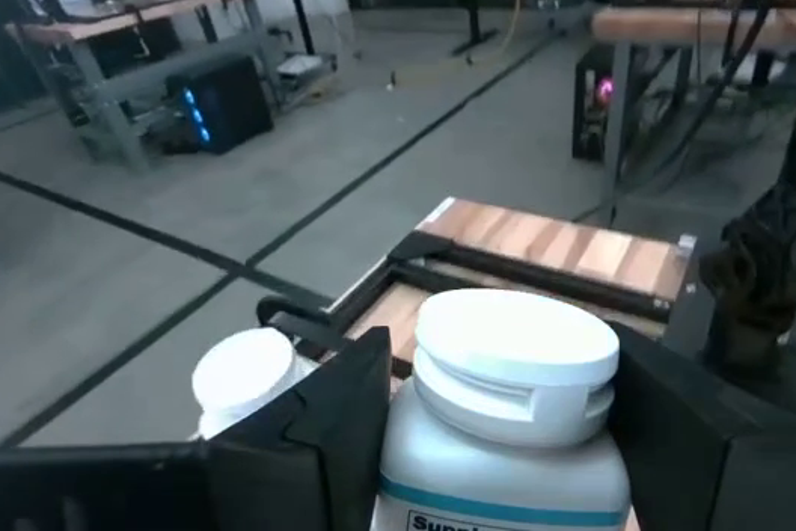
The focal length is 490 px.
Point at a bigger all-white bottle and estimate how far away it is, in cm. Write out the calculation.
Location: (514, 350)
Opposite edges: (391, 410), (608, 410)
Apparent span = 608 - 391 = 217 px
Real span: about 3.9 cm
Distance = focal length * real span / apparent span = 490 * 3.9 / 217 = 8.8 cm
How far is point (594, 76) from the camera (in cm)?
223.4
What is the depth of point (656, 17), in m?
1.403
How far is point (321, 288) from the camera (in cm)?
185.5
